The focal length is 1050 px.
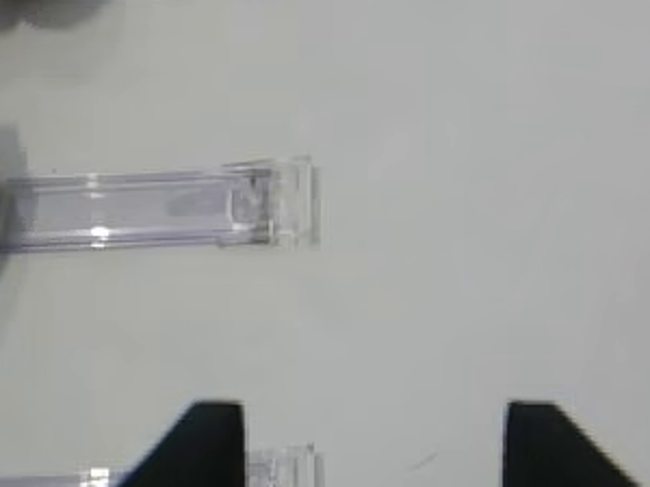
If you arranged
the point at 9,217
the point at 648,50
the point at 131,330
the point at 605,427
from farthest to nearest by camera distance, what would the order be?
the point at 648,50 > the point at 9,217 > the point at 131,330 > the point at 605,427

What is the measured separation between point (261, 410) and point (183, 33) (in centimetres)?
19.5

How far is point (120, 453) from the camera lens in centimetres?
35.3

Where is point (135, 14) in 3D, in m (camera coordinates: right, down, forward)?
(-0.085, -0.104, 0.485)

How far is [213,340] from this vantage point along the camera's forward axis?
377mm

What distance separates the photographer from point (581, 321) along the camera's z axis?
0.373 meters

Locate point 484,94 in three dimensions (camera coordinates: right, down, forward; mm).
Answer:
(67, -63, 443)

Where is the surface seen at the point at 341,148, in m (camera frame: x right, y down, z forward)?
(0.007, -0.039, 0.429)

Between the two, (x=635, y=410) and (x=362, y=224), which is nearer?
(x=635, y=410)

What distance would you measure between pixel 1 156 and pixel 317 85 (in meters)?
0.133

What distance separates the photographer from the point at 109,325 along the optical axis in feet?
1.258

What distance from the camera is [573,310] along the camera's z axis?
0.376 metres

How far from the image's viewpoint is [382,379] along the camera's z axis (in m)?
0.363

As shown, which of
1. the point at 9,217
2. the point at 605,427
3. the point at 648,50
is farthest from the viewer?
the point at 648,50

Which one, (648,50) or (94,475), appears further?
(648,50)

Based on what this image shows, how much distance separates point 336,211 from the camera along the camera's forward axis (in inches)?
16.13

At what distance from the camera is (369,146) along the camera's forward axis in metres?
0.429

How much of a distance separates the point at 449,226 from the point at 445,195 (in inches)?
0.59

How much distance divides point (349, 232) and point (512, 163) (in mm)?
73

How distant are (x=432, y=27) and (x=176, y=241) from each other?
0.156m

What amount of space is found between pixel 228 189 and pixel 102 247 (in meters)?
0.053

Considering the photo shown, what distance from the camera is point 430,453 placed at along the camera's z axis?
1.135ft

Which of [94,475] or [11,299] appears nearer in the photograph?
[94,475]
